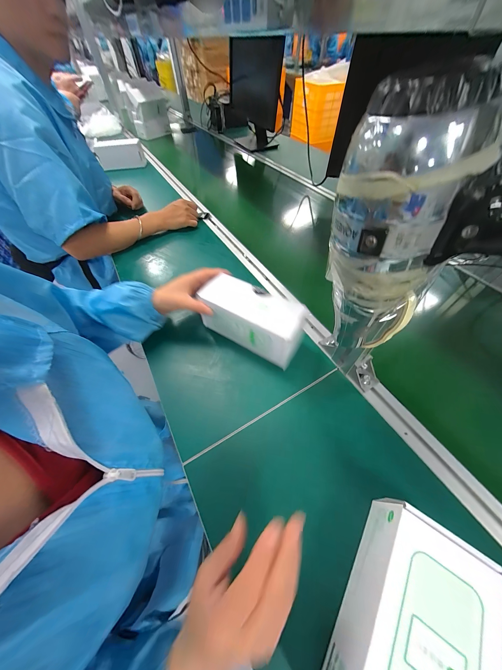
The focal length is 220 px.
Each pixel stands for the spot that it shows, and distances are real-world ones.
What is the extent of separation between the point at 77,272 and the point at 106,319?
0.477 meters

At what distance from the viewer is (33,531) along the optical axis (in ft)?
0.464

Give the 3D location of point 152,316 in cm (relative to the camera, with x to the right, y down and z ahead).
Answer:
(-18.2, -3.3, 40.1)

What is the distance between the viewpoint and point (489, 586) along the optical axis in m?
0.187

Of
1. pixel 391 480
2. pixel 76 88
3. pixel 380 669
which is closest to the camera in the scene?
pixel 380 669

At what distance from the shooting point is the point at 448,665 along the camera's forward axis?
165 mm

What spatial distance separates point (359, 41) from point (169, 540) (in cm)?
80.4

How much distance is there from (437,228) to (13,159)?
2.427 feet

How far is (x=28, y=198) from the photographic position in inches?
19.39

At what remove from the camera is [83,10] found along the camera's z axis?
1.027 m

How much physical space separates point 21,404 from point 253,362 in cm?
29.7

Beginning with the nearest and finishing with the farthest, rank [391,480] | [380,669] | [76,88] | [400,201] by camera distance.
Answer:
[400,201] < [380,669] < [391,480] < [76,88]

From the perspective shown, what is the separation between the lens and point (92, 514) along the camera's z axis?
0.184 m

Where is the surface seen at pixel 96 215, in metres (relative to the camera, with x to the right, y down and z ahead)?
(-0.377, -0.290, 0.531)

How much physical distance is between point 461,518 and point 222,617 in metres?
0.301

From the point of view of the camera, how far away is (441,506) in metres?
0.277

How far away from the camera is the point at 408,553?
202 millimetres

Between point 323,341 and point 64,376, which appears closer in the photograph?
point 64,376

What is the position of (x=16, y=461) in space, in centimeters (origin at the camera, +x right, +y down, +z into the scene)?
(-17.5, 9.5, 16.3)

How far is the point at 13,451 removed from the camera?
16.3 cm

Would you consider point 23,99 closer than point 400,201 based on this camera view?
No

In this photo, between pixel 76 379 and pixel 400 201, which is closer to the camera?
pixel 400 201

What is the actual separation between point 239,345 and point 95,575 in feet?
1.054
